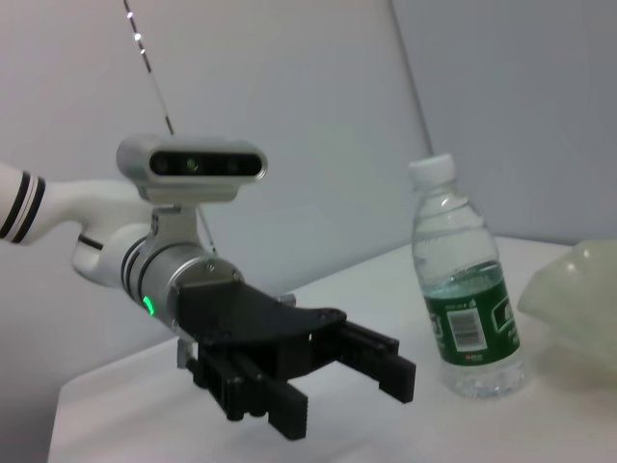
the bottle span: 17.3 cm.
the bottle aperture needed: 5.8 cm.
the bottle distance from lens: 40.5 cm.
